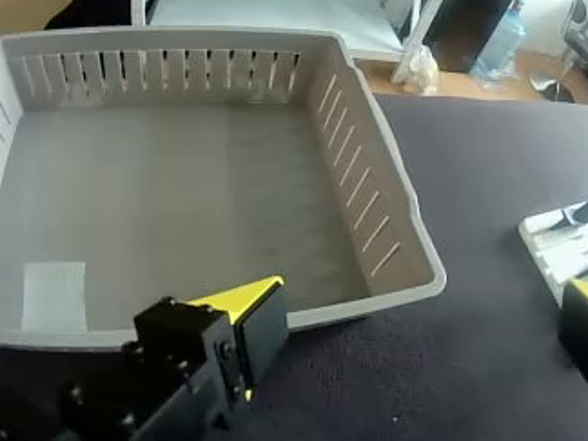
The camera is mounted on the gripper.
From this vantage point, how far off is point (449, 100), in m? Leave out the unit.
0.414
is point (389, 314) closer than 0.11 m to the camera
no
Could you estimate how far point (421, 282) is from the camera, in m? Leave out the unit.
0.218
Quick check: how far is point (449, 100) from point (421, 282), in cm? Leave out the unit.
28.9
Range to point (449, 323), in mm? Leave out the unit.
269
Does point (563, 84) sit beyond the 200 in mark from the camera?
no
